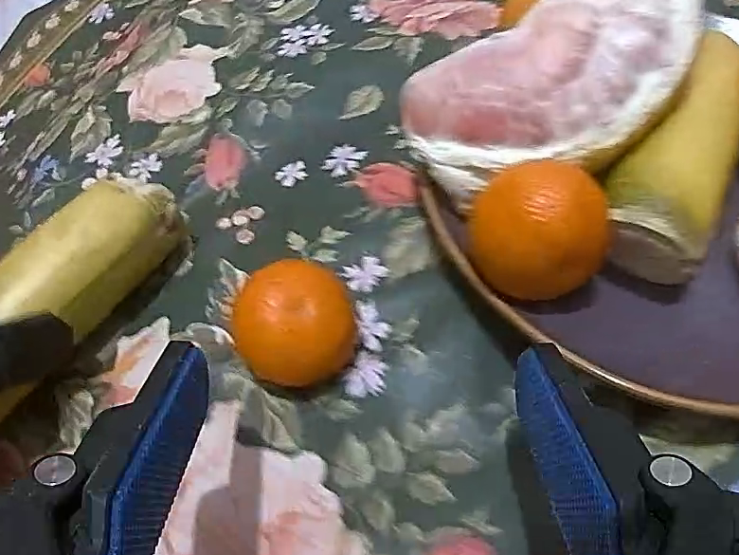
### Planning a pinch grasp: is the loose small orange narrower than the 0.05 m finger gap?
Yes

